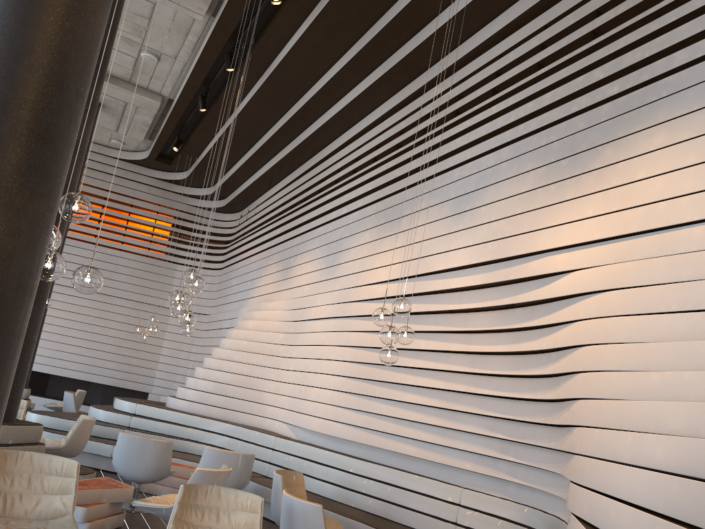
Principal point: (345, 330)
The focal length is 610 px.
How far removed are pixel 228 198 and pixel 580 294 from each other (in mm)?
10766

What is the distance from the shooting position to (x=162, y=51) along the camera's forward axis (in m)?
9.16

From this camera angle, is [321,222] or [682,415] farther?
[321,222]

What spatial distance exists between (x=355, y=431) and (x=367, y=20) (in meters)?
4.68

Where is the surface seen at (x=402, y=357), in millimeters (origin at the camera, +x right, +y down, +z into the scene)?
(603, 292, 6426)

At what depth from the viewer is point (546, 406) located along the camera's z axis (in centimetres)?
479

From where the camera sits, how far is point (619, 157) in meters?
4.12

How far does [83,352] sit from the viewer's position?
13.6 m

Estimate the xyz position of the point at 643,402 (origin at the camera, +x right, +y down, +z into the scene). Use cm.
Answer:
(162, 39, 329)

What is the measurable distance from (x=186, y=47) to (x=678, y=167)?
7.50 meters

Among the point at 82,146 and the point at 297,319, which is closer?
the point at 82,146

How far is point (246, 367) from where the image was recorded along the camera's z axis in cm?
918

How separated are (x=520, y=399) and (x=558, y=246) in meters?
1.47

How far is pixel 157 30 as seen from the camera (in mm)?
8627

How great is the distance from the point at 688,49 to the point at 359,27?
418 centimetres

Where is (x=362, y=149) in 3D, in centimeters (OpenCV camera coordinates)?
(23, -247, 833)

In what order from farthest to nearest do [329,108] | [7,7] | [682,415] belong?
[329,108] → [682,415] → [7,7]

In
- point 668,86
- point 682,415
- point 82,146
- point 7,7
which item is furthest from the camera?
point 82,146

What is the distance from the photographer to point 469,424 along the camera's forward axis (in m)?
5.76

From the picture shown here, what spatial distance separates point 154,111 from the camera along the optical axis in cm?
1102

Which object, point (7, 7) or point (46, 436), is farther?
point (46, 436)

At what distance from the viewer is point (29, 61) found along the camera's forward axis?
1.78 metres

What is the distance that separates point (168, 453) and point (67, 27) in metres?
5.07
